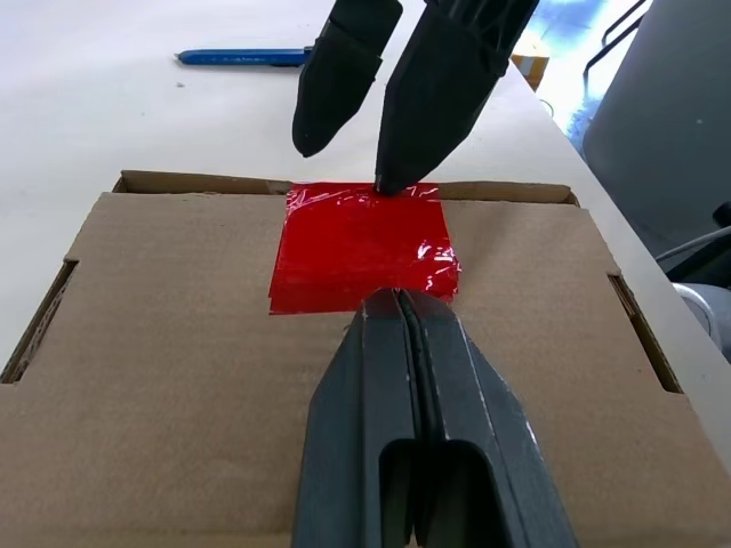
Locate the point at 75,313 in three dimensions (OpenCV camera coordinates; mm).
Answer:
(-68, 8, 104)

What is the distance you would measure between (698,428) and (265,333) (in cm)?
9.4

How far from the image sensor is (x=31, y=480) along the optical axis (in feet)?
0.261

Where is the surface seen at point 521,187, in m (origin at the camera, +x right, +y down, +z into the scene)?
(0.049, -0.028, 0.141)

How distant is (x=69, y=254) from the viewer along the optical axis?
115mm

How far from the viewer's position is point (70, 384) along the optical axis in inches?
3.64

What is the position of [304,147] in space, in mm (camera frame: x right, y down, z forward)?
(-24, -51, 176)

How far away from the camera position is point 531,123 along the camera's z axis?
1.085ft

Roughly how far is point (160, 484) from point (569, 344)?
0.297ft

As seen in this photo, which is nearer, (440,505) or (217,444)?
(440,505)

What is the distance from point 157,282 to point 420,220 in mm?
70

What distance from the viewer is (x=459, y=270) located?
0.371 feet

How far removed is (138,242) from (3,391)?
0.045m

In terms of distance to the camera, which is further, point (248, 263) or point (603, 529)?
point (248, 263)

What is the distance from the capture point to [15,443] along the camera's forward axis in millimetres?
84

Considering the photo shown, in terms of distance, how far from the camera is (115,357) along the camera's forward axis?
9.8 cm

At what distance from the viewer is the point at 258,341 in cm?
10.2

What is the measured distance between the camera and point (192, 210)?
12.6cm

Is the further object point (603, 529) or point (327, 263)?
point (327, 263)

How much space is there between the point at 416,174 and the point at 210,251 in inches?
2.34

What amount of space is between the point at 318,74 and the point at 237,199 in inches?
2.53
